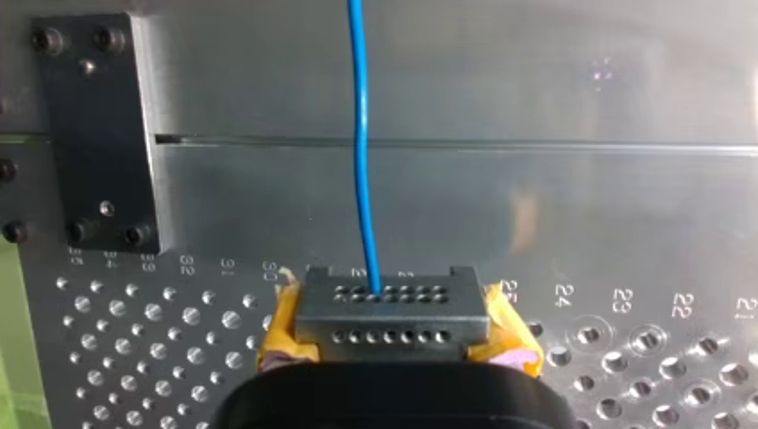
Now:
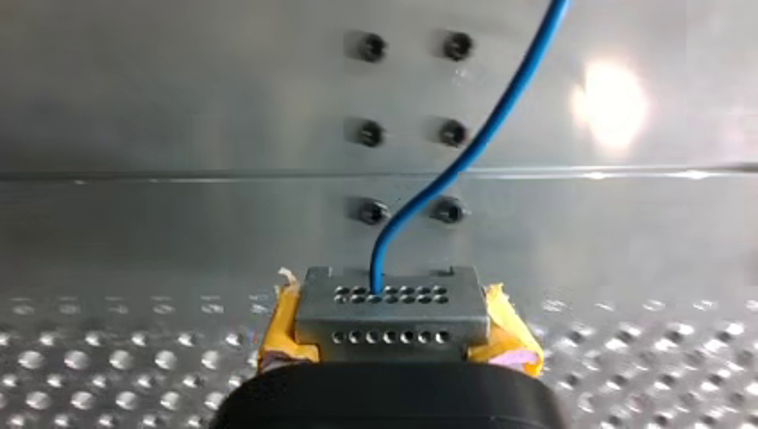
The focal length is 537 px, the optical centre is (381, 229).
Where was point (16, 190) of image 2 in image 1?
out of view
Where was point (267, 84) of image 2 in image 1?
out of view
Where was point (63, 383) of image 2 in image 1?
out of view
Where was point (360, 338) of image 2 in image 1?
moved
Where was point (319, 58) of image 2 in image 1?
out of view
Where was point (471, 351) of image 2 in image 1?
moved
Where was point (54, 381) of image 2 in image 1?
out of view
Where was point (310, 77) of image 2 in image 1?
out of view
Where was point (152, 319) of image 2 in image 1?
out of view
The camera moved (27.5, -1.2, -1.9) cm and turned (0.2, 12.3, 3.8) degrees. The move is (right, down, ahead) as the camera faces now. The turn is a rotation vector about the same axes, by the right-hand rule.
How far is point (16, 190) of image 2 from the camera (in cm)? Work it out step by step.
In image 1: out of view, so can't triangulate
Depth by eye ~ 21.3 cm
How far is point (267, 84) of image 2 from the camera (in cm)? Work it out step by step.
In image 1: out of view, so can't triangulate
Depth by eye ~ 19.9 cm
